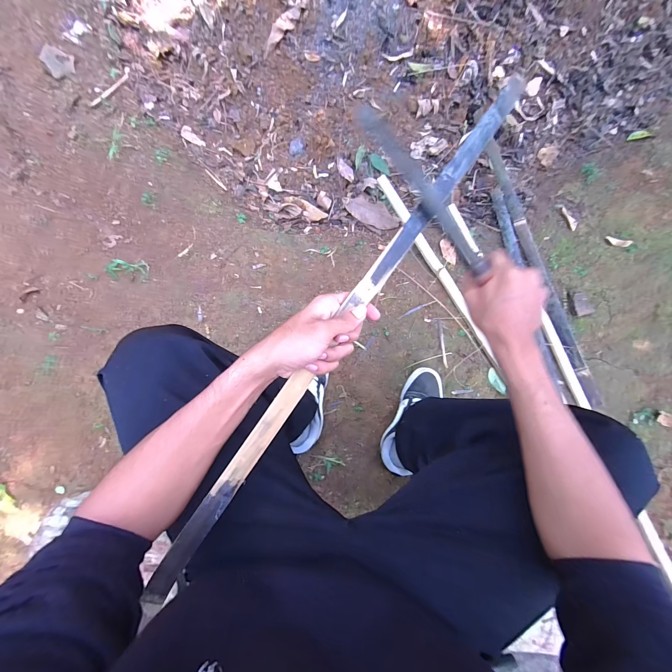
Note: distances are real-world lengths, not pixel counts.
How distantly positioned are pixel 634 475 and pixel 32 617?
1.808 ft

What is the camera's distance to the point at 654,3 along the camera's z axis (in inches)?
41.69

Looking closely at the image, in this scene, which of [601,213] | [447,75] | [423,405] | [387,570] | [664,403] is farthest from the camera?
[447,75]

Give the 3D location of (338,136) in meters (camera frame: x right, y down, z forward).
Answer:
(0.009, -0.631, 0.927)

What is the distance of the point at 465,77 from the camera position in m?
0.943

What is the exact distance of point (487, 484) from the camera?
1.173 feet

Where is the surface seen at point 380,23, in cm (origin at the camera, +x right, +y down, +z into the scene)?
(14.3, -99.7, 93.3)

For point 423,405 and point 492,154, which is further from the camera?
point 492,154

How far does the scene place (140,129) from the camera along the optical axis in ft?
3.064

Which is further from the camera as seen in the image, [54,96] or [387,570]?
[54,96]

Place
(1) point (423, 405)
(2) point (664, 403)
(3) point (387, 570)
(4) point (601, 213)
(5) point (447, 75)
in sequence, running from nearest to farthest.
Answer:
(3) point (387, 570), (1) point (423, 405), (2) point (664, 403), (4) point (601, 213), (5) point (447, 75)

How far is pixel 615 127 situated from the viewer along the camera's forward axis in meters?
0.956

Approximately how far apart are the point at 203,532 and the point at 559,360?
89.7cm

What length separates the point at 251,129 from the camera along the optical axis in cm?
99.2

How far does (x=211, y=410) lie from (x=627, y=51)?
5.616 ft

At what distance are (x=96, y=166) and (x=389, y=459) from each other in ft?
3.928

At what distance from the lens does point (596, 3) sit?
3.230 ft

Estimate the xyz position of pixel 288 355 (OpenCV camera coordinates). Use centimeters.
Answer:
(-4.9, 2.0, 29.8)

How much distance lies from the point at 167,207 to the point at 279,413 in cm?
83.5

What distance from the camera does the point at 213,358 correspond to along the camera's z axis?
39.1cm

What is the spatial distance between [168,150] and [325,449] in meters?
1.037

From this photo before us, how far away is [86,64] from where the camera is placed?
37.63 inches

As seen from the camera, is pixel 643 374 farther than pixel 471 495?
Yes
